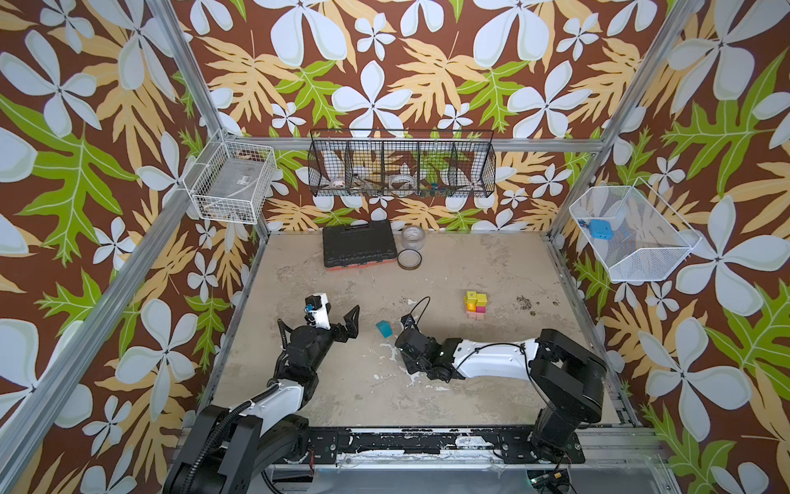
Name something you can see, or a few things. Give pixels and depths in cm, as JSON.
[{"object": "teal triangular block", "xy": [385, 328], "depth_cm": 96.0}, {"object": "brown tape roll", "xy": [410, 259], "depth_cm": 114.2}, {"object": "white tape roll in basket", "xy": [400, 181], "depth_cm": 100.8}, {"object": "blue object in basket", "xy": [602, 229], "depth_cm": 87.4}, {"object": "clear tape roll", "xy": [413, 237], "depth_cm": 121.2}, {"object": "white wire basket", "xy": [229, 182], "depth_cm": 86.6}]
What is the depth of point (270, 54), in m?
0.77
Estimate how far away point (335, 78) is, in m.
0.81
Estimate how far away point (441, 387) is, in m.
0.85
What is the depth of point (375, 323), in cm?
97.1
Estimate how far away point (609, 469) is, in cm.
72.4
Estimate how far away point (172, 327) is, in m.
0.74
